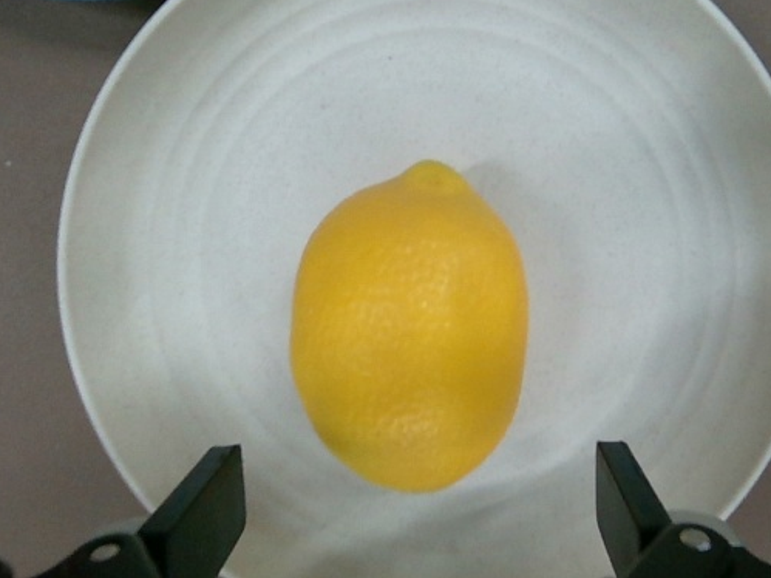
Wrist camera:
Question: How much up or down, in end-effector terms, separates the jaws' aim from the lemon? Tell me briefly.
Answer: Target offset 1.8 in up.

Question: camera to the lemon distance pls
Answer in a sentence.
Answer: It's roughly 5.3 in from the lens.

